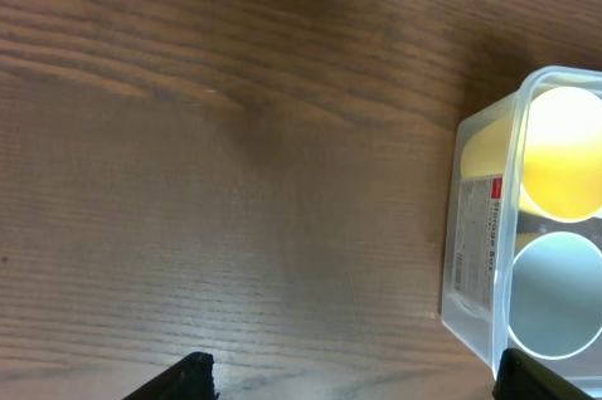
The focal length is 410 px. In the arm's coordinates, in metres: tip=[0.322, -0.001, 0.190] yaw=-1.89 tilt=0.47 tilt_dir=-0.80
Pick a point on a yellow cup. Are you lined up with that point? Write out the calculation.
Yellow cup: at (574, 137)
Spot straight below the gripper: (283, 268)
Offset right in the image ≈ 0.170 m
Offset up in the image ≈ 0.088 m
Image right, in the arm's axes = (cos(yaw), sin(yaw)) = (cos(-1.89), sin(-1.89)) = (-0.314, -0.949)
Image up, in the arm's axes = (-sin(yaw), cos(yaw)) = (0.949, -0.314)
Move = offset right × image right + offset up × image up = 0.170 × (-0.314, -0.949) + 0.088 × (0.949, -0.314) = (0.030, -0.189) m
New position = tip + move = (0.322, -0.001) + (0.030, -0.189) = (0.352, -0.190) m
Length of the move = √(0.030² + (-0.189)²) = 0.191 m
Lined up (within 0.02 m)? 0.191 ≥ 0.02, so no
